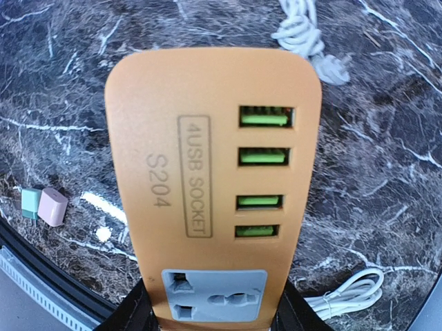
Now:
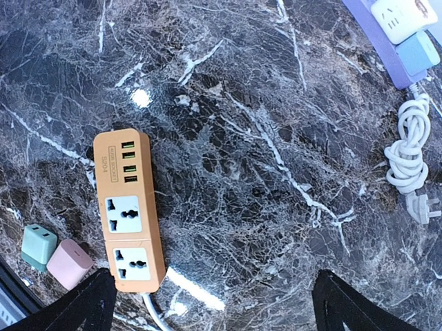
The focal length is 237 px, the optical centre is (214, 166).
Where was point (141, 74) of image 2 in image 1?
[77, 59]
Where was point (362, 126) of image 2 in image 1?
[247, 26]
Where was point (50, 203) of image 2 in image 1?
[37, 168]
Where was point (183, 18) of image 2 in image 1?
[96, 13]
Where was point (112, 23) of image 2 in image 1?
[55, 36]
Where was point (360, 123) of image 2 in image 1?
[244, 24]
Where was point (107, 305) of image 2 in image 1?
on the gripper
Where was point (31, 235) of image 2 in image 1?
[25, 193]
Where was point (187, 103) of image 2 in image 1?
[105, 64]
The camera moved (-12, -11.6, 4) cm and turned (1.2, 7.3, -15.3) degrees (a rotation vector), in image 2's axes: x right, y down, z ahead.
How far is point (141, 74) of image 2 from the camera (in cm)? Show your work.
In image 1: (77, 59)
Lens distortion: too large to triangulate
Depth by eye ≈ 23.7 cm
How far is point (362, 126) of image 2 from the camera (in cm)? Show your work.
In image 1: (247, 26)
Lens distortion: too large to triangulate
Depth by eye ≈ 23.8 cm
